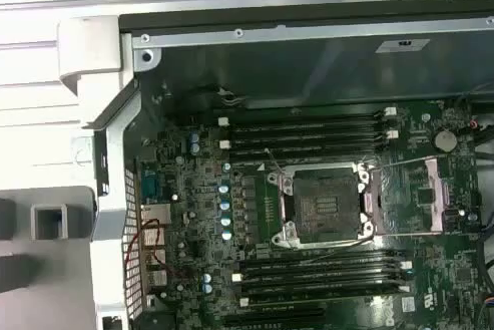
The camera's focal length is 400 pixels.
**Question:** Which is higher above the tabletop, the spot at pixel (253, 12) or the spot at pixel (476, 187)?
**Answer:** spot at pixel (253, 12)

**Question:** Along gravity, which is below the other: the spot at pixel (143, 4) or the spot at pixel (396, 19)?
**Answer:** spot at pixel (143, 4)

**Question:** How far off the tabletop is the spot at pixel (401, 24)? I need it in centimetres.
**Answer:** 16.6

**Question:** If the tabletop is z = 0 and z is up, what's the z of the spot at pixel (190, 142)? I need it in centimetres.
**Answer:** 1.8

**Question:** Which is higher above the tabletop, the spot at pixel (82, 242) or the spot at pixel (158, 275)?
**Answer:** spot at pixel (158, 275)

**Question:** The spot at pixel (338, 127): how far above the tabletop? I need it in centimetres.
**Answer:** 1.8

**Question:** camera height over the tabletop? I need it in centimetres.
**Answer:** 37.2

